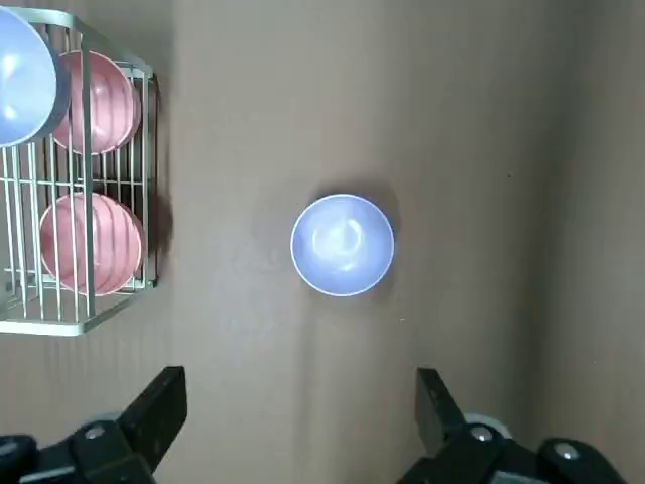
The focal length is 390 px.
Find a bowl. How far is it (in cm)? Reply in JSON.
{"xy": [343, 245], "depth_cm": 55.4}
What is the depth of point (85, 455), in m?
0.09
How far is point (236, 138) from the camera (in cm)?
54.6
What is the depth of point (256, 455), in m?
0.62
